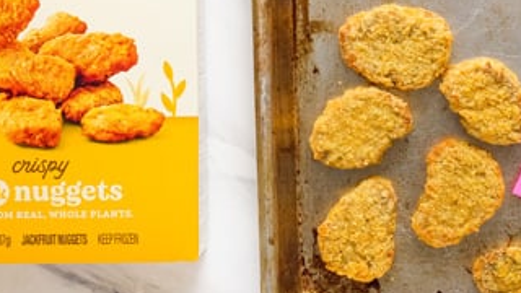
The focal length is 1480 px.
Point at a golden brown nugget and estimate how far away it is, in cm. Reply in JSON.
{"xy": [396, 46], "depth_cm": 71.9}
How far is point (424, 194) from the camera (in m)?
0.72
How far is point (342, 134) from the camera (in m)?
0.72
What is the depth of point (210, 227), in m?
0.73
